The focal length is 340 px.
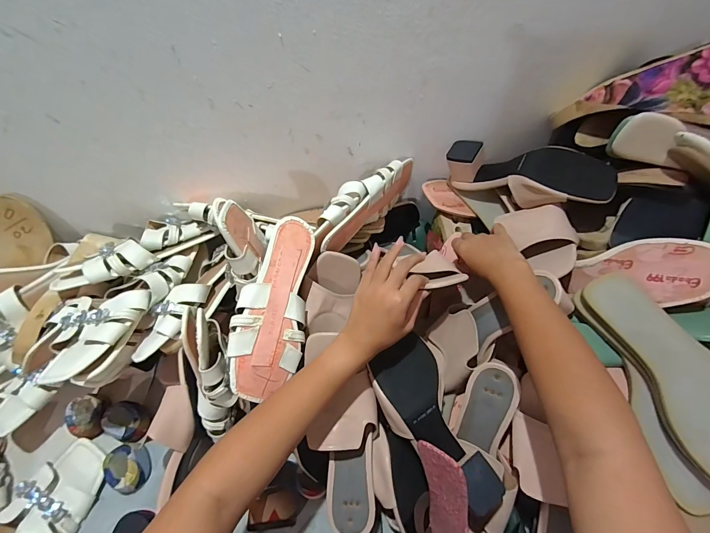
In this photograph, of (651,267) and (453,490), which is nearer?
(453,490)

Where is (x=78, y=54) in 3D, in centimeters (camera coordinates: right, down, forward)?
(-31.3, -24.0, 38.4)

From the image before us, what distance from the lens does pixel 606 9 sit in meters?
0.436

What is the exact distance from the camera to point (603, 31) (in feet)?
1.504

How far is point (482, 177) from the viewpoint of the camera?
55.6cm

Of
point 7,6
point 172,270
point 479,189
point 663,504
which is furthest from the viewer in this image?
point 479,189

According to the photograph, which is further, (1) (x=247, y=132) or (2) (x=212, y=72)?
(1) (x=247, y=132)

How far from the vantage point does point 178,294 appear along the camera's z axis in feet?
1.579

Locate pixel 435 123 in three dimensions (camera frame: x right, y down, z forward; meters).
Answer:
(0.126, -0.223, 0.531)

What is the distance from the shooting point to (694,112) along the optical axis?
402 millimetres

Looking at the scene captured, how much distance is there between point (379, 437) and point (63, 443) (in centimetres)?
47.3

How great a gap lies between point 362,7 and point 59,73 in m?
0.357

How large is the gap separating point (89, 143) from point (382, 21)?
17.19 inches

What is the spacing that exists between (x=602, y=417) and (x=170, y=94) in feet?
1.872

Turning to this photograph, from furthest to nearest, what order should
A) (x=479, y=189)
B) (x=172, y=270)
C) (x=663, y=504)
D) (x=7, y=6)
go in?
(x=479, y=189), (x=172, y=270), (x=7, y=6), (x=663, y=504)

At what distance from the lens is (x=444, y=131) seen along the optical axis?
0.548m

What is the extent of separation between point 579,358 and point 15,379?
0.752m

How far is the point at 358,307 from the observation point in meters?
0.397

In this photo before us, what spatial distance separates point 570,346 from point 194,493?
1.143 ft

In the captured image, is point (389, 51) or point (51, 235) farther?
point (51, 235)

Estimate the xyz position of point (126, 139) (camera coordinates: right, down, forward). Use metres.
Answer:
(-0.331, -0.185, 0.493)

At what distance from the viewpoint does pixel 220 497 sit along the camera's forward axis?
0.288 meters

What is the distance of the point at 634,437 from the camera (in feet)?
0.804
